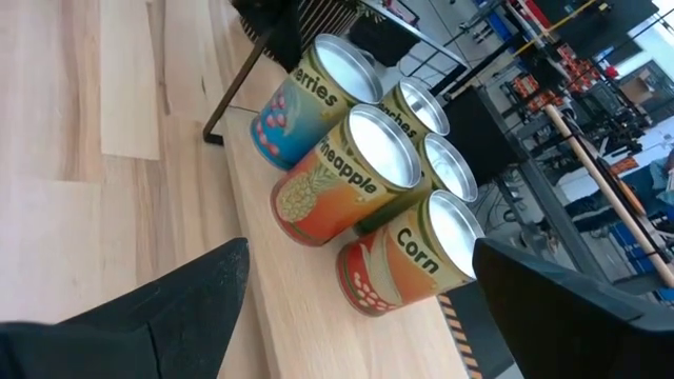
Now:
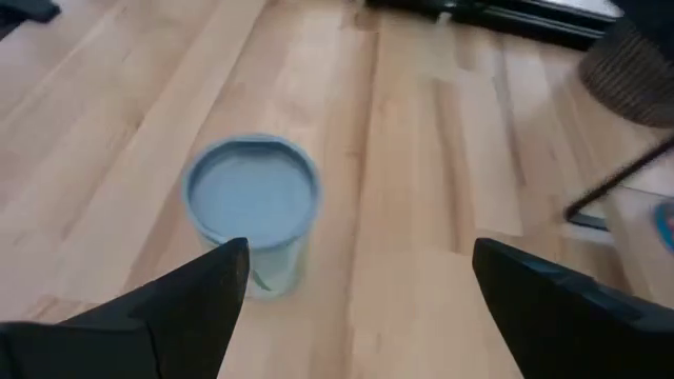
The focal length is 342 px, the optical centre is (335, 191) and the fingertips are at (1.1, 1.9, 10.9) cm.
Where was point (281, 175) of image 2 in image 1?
out of view
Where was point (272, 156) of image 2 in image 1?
out of view
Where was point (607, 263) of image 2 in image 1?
[227, 179]
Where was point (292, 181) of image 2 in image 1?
out of view
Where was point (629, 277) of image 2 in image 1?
[234, 192]
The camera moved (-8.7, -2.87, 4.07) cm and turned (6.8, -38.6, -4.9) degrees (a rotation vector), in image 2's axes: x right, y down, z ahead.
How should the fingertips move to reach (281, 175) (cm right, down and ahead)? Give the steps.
In image 1: out of view, so can't triangulate
Depth by eye ≈ 17.1 cm
Right of the camera = (x - centre x) × depth / focal length = (281 - 335) × 17.1 / 342 = -2.7 cm
Down from the camera = (y - centre y) × depth / focal length = (175 - 191) × 17.1 / 342 = -0.8 cm
Offset = (right, down, depth) - fingertips = (-2.7, -0.8, 17.1) - (1.1, 1.9, 10.9) = (-3.8, -2.7, 6.2) cm
If I closed now, would that point be between the fingertips? no
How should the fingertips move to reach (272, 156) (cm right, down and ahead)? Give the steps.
In image 1: out of view, so can't triangulate
Depth by eye ≈ 17.7 cm
Right of the camera = (x - centre x) × depth / focal length = (272 - 335) × 17.7 / 342 = -3.3 cm
Down from the camera = (y - centre y) × depth / focal length = (156 - 191) × 17.7 / 342 = -1.8 cm
Offset = (right, down, depth) - fingertips = (-3.3, -1.8, 17.7) - (1.1, 1.9, 10.9) = (-4.4, -3.7, 6.8) cm
If I closed now, would that point be between the fingertips? no
